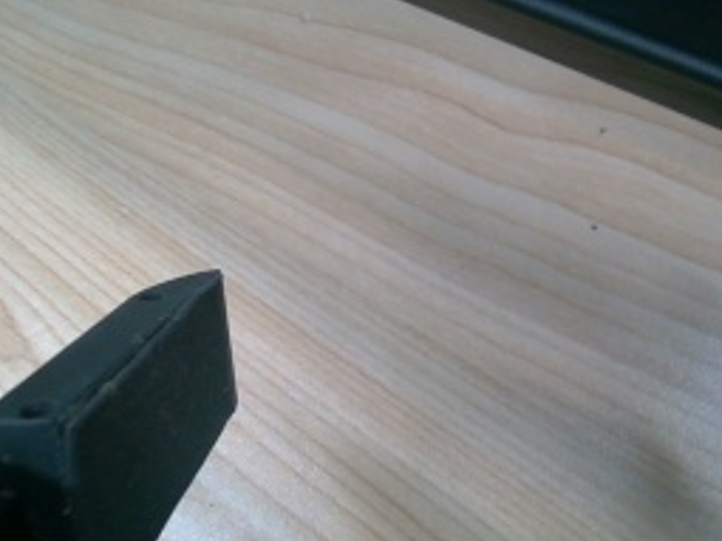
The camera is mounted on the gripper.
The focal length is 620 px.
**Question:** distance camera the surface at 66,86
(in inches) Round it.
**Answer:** The surface at 66,86 is at a depth of 7 in.

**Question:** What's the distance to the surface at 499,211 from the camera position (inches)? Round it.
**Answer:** Along the camera's viewing axis, the surface at 499,211 is 6 in out.

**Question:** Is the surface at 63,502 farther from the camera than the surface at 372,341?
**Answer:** no

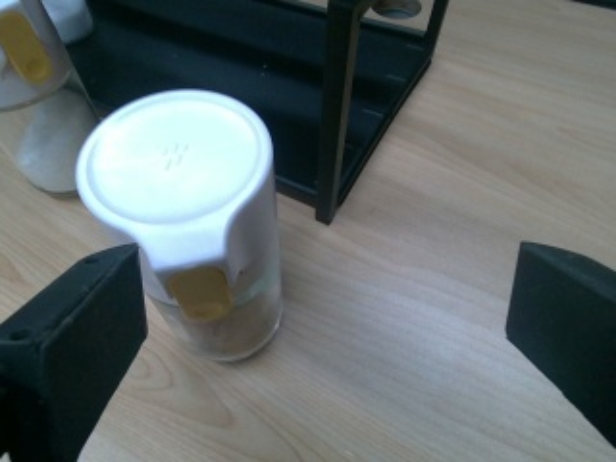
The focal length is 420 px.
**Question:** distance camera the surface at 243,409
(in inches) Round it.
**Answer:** The surface at 243,409 is at a depth of 8 in.

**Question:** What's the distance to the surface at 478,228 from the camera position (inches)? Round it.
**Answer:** Along the camera's viewing axis, the surface at 478,228 is 11 in out.

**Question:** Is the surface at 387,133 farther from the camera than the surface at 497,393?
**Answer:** yes

